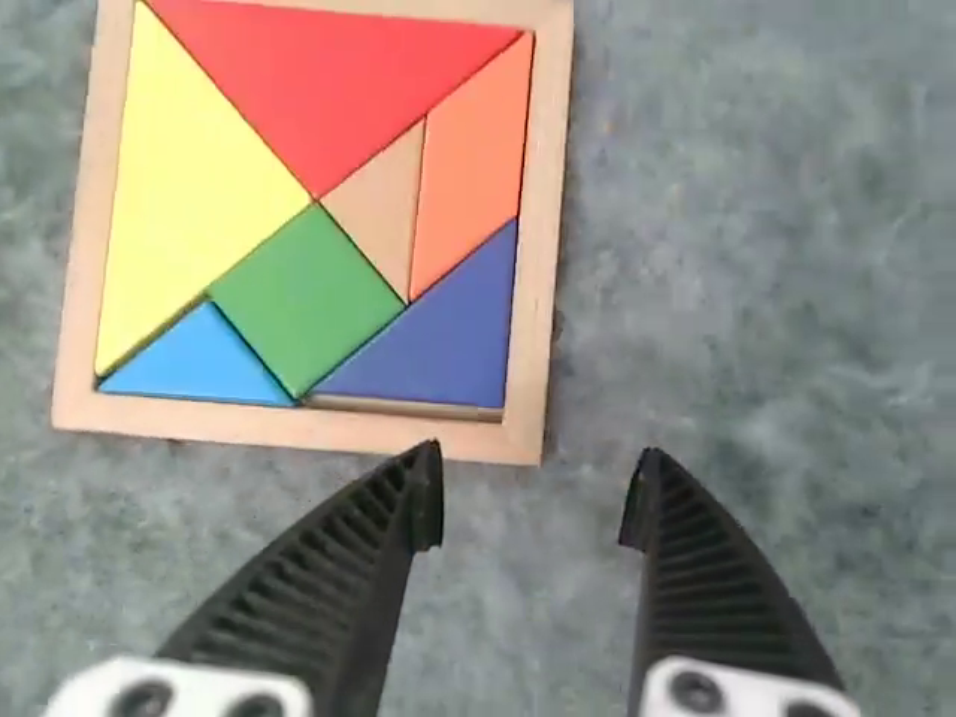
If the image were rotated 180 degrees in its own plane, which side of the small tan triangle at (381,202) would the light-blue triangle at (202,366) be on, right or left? right
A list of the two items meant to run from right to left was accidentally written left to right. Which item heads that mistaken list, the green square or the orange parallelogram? the green square
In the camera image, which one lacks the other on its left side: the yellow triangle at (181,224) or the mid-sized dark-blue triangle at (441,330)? the yellow triangle
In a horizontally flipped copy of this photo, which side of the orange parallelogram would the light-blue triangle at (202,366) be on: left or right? right
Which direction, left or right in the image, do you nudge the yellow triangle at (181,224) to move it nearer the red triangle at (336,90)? right
